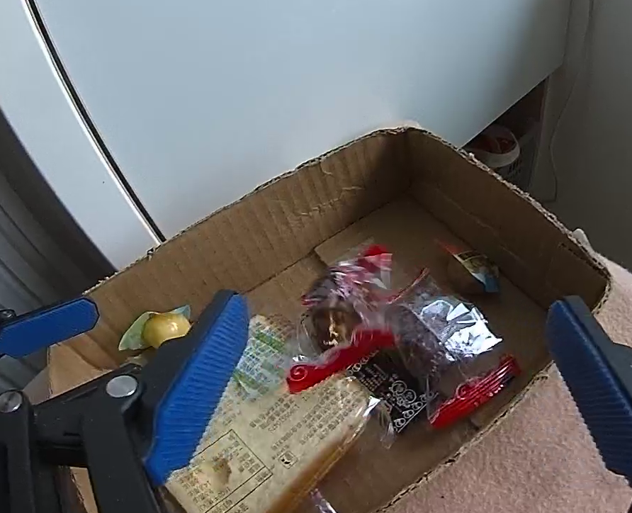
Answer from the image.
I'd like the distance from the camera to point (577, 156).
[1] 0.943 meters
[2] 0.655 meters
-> 2
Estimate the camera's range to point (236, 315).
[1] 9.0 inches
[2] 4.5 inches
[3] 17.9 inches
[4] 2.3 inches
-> 2
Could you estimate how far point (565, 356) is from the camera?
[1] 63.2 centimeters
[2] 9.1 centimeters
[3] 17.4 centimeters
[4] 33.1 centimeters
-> 2
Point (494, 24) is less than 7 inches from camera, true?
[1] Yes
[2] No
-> 2
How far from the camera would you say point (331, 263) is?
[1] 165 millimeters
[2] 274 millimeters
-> 2
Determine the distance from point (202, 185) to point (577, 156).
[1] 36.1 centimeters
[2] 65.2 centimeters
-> 2
